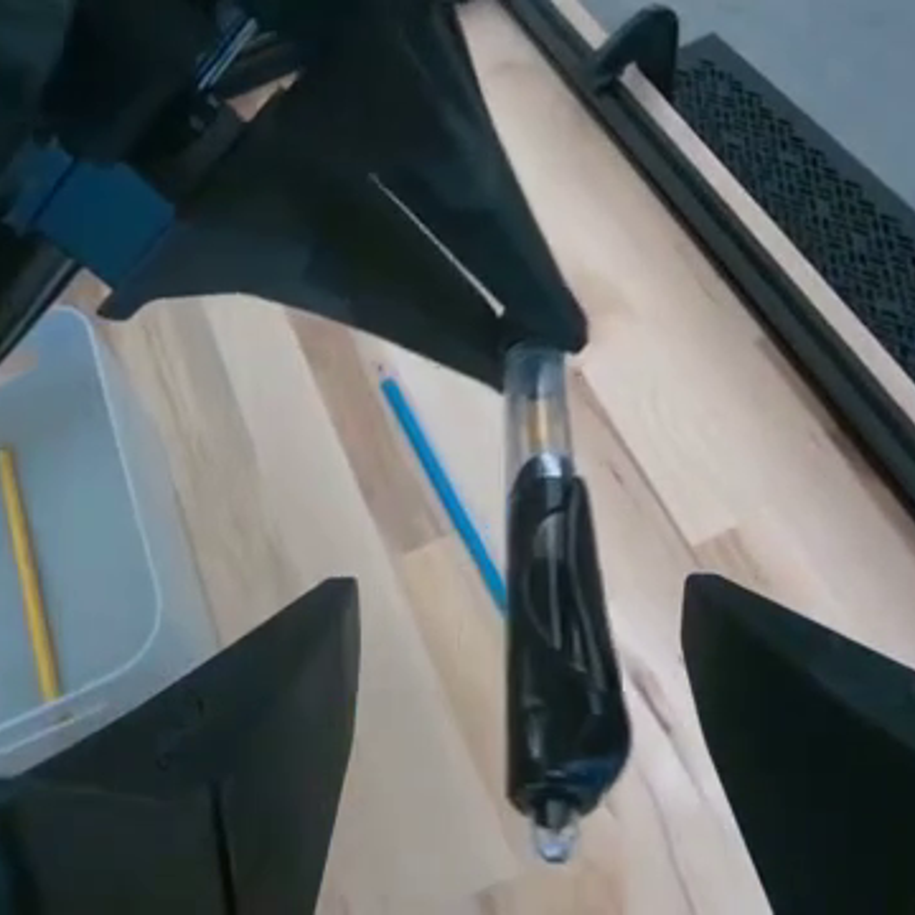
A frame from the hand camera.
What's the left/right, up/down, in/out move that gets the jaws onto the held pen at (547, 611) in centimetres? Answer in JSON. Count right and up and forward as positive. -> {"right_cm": 0.3, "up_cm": -0.1, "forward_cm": -0.1}
